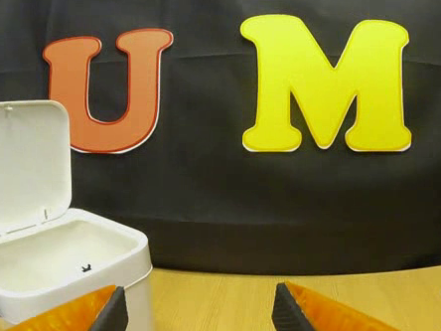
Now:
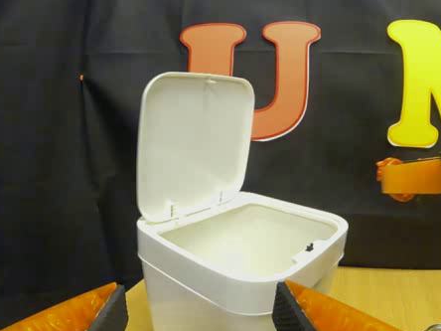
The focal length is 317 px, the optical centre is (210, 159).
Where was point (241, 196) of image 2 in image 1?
[70, 213]
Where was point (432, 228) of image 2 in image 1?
[307, 233]
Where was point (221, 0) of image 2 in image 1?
[83, 12]
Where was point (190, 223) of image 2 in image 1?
[12, 239]
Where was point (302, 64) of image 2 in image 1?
[153, 72]
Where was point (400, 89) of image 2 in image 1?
[255, 91]
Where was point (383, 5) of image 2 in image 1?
[240, 2]
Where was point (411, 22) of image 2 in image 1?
[269, 17]
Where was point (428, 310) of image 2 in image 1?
hidden
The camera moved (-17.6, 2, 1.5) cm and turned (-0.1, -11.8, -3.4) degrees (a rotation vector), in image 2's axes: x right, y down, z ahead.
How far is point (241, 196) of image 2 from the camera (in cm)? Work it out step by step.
Match in image 1: (70, 213)
Lens distortion: too large to triangulate
Depth by eye ≈ 48.5 cm
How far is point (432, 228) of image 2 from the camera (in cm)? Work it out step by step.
Match in image 1: (307, 233)
Lens distortion: too large to triangulate
Depth by eye ≈ 58.1 cm
